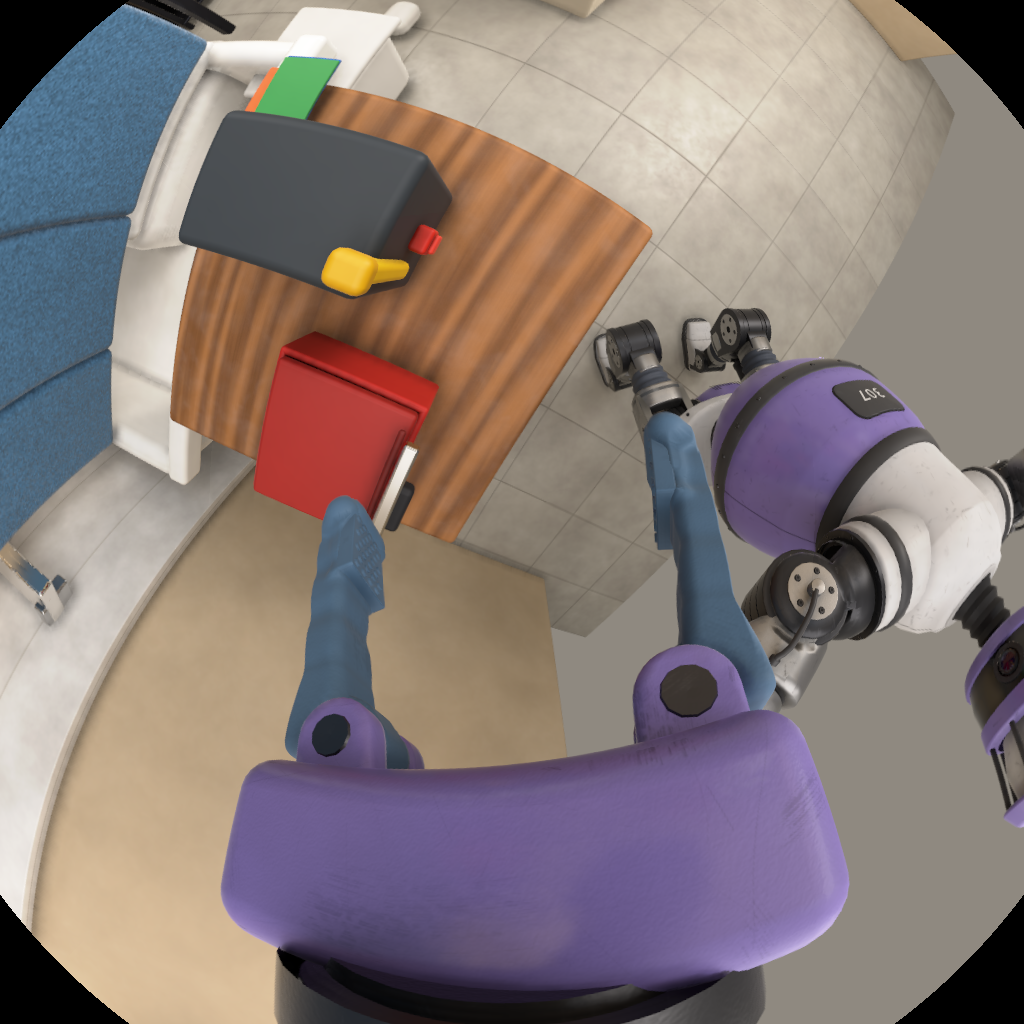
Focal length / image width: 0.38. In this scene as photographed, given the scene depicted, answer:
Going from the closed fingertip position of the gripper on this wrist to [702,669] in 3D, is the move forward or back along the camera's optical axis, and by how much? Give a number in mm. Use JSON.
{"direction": "back", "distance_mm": 83}

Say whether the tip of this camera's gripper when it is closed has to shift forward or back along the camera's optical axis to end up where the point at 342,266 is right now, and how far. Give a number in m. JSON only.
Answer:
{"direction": "forward", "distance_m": 0.063}

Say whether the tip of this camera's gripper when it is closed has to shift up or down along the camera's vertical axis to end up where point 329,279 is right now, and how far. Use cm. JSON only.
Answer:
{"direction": "up", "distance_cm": 14.5}

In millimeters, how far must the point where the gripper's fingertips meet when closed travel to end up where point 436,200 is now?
349

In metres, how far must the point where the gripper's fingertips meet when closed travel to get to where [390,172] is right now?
0.271

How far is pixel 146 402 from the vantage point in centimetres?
85.6

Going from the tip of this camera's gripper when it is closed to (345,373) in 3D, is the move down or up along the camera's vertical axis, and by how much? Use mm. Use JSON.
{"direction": "up", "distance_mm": 149}

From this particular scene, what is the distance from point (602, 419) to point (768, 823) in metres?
1.433

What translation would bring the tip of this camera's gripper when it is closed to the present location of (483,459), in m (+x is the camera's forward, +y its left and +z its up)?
(0.444, 0.040, 0.070)

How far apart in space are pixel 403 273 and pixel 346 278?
135 mm

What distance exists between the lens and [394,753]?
0.210 ft

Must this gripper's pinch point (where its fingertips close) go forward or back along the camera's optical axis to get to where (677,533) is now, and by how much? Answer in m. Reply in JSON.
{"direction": "back", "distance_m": 0.049}

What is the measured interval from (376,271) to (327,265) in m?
0.034

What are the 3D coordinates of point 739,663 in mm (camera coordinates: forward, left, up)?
(54, -38, -25)

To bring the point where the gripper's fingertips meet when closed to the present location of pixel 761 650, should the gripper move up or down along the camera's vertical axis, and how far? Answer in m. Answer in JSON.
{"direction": "down", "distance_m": 0.033}

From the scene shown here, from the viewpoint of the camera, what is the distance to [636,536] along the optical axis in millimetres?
1715

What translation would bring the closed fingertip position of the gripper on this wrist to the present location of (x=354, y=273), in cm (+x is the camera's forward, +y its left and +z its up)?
(6.7, 9.9, 14.6)

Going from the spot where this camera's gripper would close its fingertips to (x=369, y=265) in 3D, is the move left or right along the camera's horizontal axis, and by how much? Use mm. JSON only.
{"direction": "left", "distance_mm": 89}

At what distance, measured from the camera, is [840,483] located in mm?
346

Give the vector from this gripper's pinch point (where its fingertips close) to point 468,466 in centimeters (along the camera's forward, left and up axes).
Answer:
(45.0, 6.3, 6.0)
